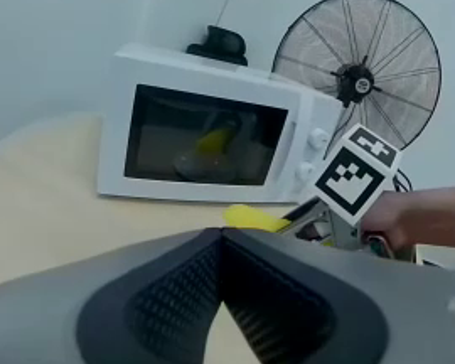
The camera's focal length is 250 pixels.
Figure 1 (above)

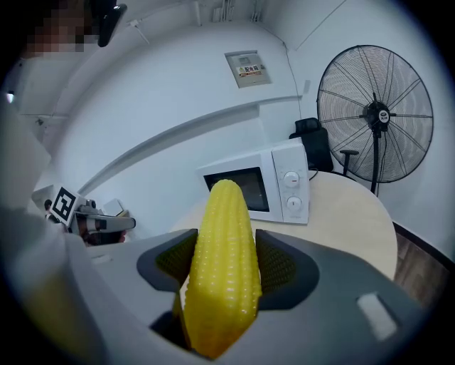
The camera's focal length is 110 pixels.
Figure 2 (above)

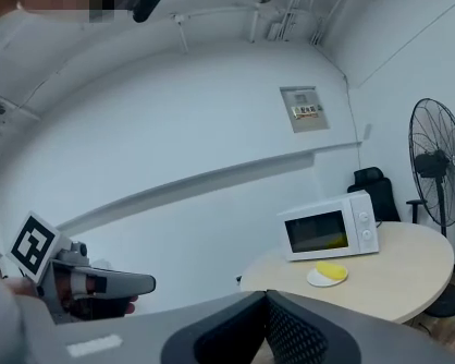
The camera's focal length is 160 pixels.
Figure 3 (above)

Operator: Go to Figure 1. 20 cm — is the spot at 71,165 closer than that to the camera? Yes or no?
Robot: no
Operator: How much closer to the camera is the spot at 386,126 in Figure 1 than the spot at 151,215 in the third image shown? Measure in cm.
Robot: 63.0
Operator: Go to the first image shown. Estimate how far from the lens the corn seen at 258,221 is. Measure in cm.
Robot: 36.6
